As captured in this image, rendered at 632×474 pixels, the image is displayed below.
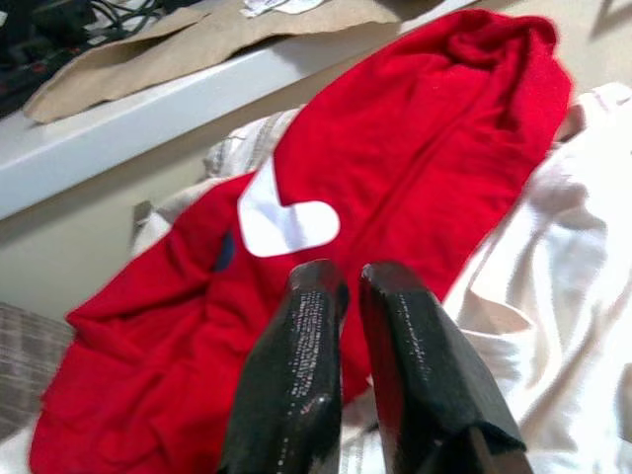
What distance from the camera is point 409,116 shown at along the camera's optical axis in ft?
0.786

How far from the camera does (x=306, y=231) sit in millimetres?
211

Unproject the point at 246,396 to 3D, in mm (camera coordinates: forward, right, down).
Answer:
(63, -11, 25)

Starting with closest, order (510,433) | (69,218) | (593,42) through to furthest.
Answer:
1. (510,433)
2. (69,218)
3. (593,42)

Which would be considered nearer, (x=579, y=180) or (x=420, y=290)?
(x=420, y=290)

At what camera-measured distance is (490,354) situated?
6.69 inches

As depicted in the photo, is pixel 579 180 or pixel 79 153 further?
pixel 79 153

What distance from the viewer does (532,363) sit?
173mm

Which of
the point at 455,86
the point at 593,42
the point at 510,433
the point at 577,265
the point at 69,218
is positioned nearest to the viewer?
the point at 510,433

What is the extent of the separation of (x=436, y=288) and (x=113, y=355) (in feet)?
0.572

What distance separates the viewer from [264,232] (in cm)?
21.6

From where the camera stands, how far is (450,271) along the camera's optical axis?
0.198 meters

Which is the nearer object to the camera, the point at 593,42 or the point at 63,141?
the point at 63,141

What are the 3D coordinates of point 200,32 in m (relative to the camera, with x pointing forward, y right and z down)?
(0.389, -0.115, -0.198)

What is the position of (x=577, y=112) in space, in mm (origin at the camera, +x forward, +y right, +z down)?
(241, 155, -75)

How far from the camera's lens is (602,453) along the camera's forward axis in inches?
5.92

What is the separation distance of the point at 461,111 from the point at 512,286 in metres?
0.115

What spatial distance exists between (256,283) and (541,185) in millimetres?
162

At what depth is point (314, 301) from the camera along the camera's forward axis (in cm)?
7.1

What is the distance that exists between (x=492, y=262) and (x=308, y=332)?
0.525 ft

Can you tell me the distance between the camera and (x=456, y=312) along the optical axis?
0.647 ft

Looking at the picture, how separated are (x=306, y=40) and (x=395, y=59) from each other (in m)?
0.122
